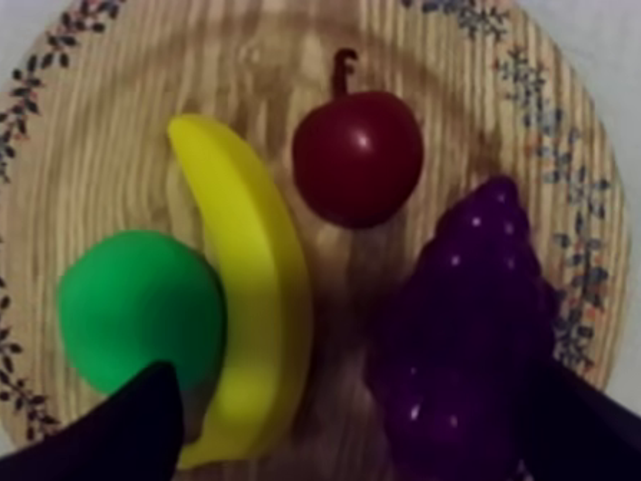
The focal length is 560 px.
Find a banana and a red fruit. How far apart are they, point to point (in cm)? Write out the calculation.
Banana: at (247, 221), depth ≈ 20.5 cm
Red fruit: at (357, 139), depth ≈ 19.4 cm
Gap in the image plane ≈ 5.0 cm
Depth gap = 20.5 − 19.4 = 1.1 cm
Total distance = √(gap in the image plane² + depth gap²) = √(5.0² + 1.1²) = 5.1 cm
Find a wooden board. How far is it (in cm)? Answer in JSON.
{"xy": [134, 62], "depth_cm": 24.3}
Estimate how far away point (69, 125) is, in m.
0.245
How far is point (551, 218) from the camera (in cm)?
22.4
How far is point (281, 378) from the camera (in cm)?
21.2
